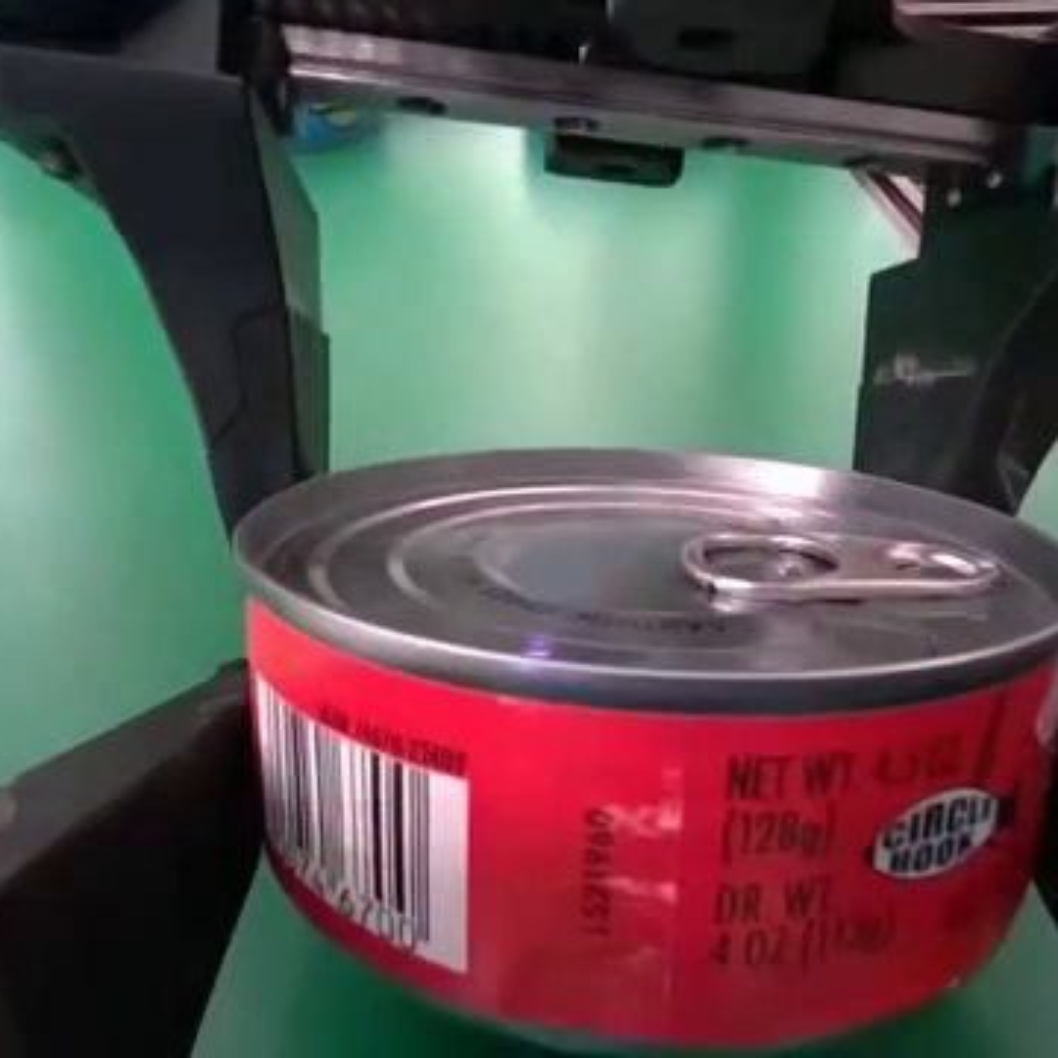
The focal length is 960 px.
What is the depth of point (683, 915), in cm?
6.9
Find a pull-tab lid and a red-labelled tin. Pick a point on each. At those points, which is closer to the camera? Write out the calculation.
Pull-tab lid: at (683, 583), depth ≈ 9.1 cm
Red-labelled tin: at (656, 677), depth ≈ 6.5 cm
Depths: 6.5 < 9.1
Closer: red-labelled tin
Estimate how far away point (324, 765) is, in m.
0.077
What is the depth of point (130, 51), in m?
0.098
